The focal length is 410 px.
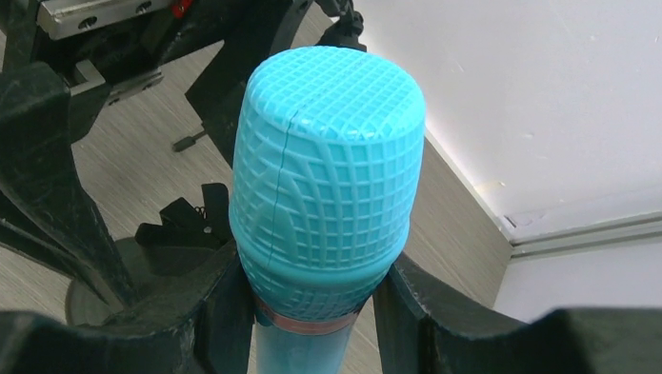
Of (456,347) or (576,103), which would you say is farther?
(576,103)

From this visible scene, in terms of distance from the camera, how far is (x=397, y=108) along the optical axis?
8.5cm

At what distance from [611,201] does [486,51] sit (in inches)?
11.50

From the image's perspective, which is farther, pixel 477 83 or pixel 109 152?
pixel 477 83

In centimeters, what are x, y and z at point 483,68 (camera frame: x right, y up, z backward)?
(21.3, 16.5, -58.2)

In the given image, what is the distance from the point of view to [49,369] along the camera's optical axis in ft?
0.131

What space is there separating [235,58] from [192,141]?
24.7 centimetres

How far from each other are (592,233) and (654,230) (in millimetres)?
81

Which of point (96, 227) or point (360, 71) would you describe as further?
point (96, 227)

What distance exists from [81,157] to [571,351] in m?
0.412

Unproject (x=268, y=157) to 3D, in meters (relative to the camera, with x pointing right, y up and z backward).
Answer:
(-0.013, 0.006, -0.084)

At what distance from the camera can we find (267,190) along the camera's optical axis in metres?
0.088

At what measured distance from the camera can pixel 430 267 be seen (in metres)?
0.584

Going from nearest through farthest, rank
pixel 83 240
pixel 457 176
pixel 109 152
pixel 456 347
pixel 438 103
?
pixel 456 347 < pixel 83 240 < pixel 109 152 < pixel 438 103 < pixel 457 176

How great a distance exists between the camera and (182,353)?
6.8 centimetres

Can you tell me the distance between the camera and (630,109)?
1.708ft

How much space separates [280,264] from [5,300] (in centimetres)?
32.4

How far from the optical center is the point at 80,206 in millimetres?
133

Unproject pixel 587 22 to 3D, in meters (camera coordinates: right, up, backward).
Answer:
(0.299, 0.193, -0.485)

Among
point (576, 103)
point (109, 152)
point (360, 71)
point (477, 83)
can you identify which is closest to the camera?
point (360, 71)

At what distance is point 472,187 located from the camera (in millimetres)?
710

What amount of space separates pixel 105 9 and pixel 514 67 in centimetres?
54.9

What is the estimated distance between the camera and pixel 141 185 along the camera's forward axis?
15.26 inches
